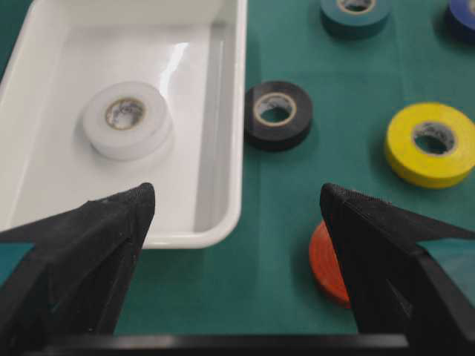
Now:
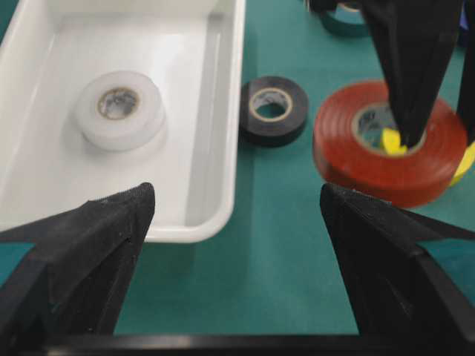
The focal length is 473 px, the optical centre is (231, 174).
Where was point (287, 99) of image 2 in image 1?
[291, 103]
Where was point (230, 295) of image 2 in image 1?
[240, 298]
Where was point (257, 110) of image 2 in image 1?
[261, 115]
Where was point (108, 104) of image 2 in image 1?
[115, 115]
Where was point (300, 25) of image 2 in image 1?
[302, 30]
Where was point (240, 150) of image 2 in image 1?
[246, 155]
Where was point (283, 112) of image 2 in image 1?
[288, 116]
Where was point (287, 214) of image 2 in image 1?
[294, 217]
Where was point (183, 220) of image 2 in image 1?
[192, 226]
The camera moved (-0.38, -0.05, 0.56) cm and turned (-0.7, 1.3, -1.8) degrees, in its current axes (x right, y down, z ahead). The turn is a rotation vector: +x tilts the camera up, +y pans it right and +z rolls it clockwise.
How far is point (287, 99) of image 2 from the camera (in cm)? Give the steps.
In image 1: (291, 103)
Lens distortion: small
With the camera's turn undone = (291, 103) rotated by (0.7, -1.3, 1.8) degrees = (283, 99)
Shift in x = 283 − 287 = -4 px, too small to triangulate
Depth by eye ≈ 41.6 cm
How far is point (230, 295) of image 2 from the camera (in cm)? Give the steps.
In image 1: (240, 298)
Lens distortion: small
With the camera's turn undone = (240, 298) rotated by (0.7, -1.3, 1.8) degrees = (225, 292)
Shift in x = 225 − 230 = -5 px, too small to triangulate
Depth by eye ≈ 34.9 cm
